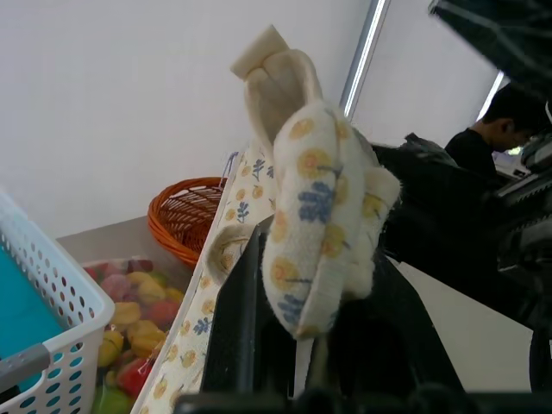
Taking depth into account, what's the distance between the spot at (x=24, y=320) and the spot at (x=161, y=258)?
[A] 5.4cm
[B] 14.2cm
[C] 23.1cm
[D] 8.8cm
[C]
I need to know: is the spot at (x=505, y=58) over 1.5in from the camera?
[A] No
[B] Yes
[B]
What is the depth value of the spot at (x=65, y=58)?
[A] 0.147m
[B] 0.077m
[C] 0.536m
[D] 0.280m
[C]
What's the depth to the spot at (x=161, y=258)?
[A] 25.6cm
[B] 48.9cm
[B]
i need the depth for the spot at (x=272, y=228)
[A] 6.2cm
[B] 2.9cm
[A]
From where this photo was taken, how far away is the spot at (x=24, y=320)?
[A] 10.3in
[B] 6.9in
[A]
